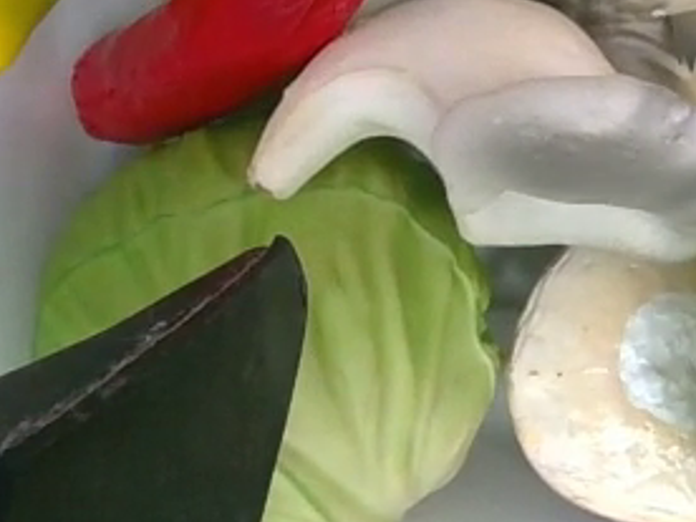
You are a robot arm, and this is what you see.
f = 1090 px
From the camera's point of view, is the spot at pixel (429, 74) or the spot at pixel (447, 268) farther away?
spot at pixel (447, 268)

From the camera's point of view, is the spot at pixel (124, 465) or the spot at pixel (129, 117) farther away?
spot at pixel (129, 117)

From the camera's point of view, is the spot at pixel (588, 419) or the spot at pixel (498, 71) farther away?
spot at pixel (588, 419)

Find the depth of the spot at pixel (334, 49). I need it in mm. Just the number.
205

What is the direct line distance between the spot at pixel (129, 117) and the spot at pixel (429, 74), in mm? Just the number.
78

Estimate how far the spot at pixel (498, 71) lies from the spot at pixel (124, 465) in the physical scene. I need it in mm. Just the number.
105

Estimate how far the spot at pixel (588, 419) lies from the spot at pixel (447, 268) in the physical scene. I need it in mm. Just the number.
50

